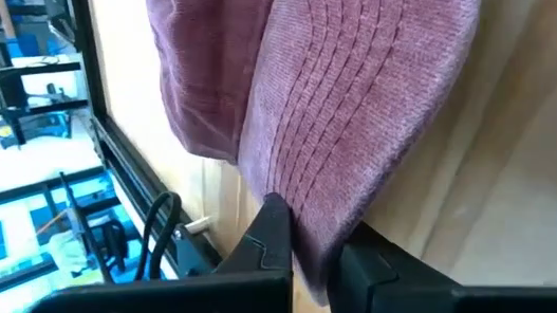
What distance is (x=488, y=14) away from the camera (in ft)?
0.314

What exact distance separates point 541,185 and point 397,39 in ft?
0.211

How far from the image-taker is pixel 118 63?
1.128 feet

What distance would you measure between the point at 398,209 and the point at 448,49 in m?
0.082

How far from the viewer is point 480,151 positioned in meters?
0.107

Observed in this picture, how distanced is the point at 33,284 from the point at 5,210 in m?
0.846

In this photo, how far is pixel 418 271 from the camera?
2.44 inches

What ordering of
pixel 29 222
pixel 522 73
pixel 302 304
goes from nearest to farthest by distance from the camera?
pixel 522 73, pixel 302 304, pixel 29 222

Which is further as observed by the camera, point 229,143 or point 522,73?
point 229,143

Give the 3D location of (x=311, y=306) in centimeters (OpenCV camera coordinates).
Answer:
(1.9, 8.8, 19.9)

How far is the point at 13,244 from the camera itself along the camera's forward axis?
294.9 centimetres

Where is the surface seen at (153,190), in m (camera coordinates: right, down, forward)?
(-0.120, 0.033, 0.332)

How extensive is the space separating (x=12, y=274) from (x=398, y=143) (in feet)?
11.802

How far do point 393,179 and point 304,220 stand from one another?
0.062 meters

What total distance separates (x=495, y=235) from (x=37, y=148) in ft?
14.111

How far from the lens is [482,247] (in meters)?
0.115

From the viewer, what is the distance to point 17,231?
10.045 feet

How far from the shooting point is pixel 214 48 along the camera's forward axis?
5.30 inches

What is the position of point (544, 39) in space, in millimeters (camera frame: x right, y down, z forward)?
(71, -31, 88)

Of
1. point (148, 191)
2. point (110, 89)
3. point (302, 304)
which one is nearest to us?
point (302, 304)

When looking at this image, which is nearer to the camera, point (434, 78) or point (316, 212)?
point (434, 78)

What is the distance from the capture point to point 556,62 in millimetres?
87
